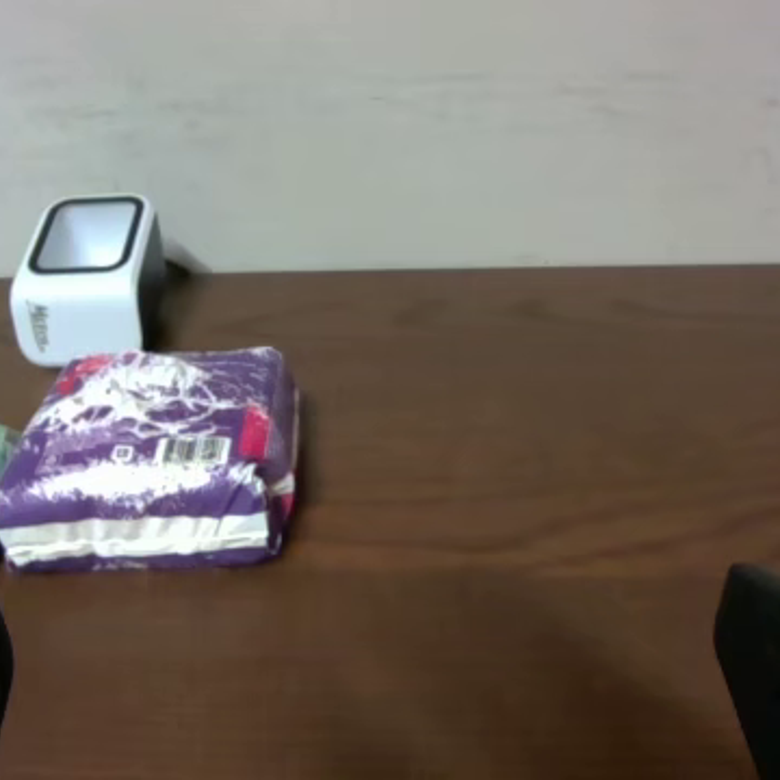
Which way should the gripper move sideways to bump into the barcode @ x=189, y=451, left or right, from the camera's view?
left
Is the barcode's pixel x-coordinate greater than half the image width?
no
